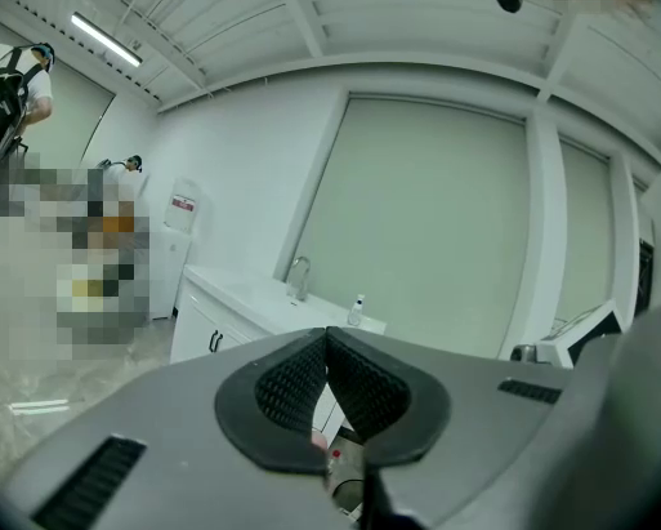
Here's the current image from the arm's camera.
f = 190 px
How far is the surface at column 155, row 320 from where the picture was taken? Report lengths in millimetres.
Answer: About 1366 mm.
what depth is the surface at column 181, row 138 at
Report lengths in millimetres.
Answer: About 1863 mm.
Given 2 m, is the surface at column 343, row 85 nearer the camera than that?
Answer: Yes.
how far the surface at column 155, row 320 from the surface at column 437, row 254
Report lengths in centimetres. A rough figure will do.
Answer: About 230 cm.
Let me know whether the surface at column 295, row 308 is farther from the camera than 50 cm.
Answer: Yes.
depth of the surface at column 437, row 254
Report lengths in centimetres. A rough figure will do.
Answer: About 112 cm.
